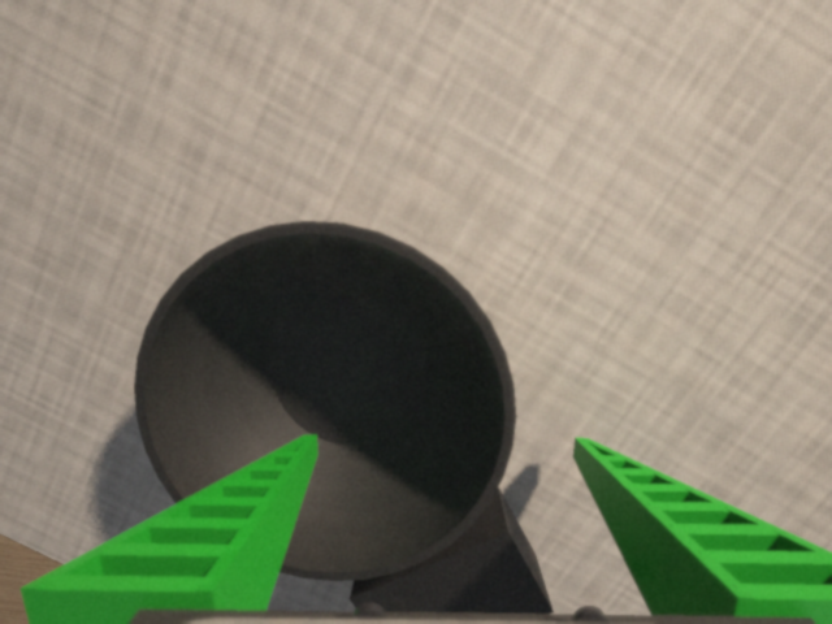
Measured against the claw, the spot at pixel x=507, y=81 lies right.
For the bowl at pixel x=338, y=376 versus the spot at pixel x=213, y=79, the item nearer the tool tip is the bowl at pixel x=338, y=376.
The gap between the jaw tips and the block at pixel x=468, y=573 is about 42 mm.
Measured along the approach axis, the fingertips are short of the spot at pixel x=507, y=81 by 15 mm.
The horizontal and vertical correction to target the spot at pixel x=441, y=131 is 2 mm to the left and 104 mm up.
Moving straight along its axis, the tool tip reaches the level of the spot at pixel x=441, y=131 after 15 mm.
